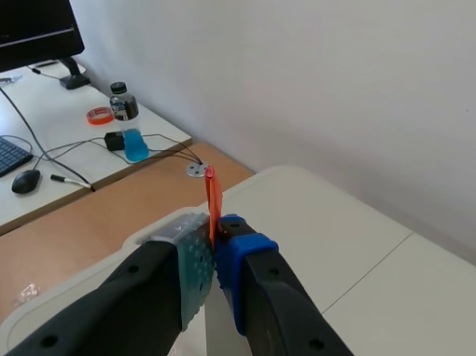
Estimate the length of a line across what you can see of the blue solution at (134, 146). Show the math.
Actual span ≈ 8.9 cm
Endpoints: (126, 131), (141, 159)
Span in the image = √((141 − 126)² + (159 − 131)²) = 32 px
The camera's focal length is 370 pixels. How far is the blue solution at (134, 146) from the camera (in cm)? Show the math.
Depth = focal length × actual span ÷ span in the image = 370 × 8.9 ÷ 32 = 102.9 cm
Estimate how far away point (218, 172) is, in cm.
103.4
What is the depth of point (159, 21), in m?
1.023
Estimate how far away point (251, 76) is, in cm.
85.1
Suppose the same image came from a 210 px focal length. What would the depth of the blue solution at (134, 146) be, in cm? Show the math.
Depth = focal length × actual span ÷ span in the image = 210 × 8.9 ÷ 32 = 58.4 cm
